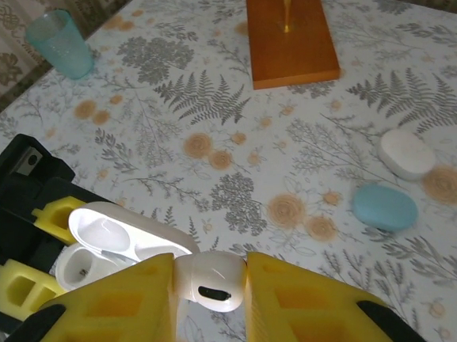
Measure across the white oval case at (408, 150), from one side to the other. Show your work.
Physical size ≈ 4.6 cm
Edges: (391, 170), (419, 139)
Size in pixels = √((419 − 391)² + (170 − 139)²) = 42 px
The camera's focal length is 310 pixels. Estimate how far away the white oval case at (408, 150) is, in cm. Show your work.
Distance = focal length × physical size ÷ size in pixels = 310 × 4.6 ÷ 42 = 34.0 cm
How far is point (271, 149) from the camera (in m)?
0.402
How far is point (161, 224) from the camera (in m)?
0.131
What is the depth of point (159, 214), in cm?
39.0
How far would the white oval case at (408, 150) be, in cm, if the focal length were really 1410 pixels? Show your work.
Distance = focal length × physical size ÷ size in pixels = 1410 × 4.6 ÷ 42 = 154.4 cm
